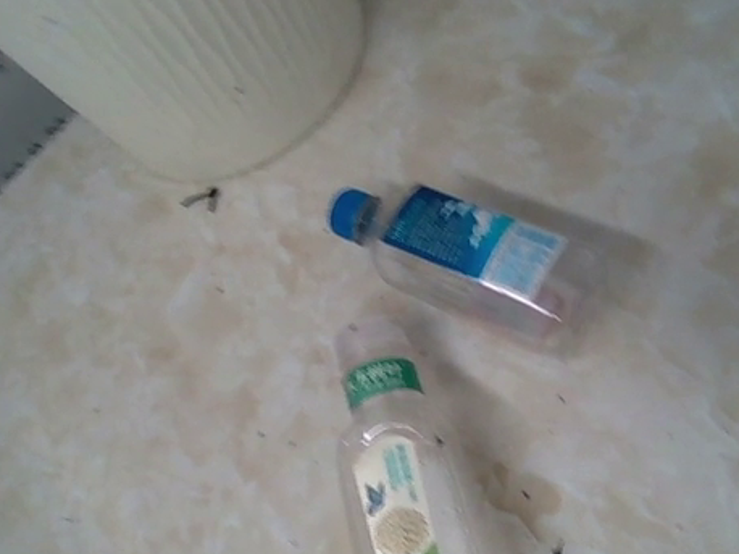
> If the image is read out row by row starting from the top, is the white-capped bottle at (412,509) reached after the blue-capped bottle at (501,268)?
yes
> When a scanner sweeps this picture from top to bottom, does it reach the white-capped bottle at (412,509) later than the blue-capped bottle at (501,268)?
yes
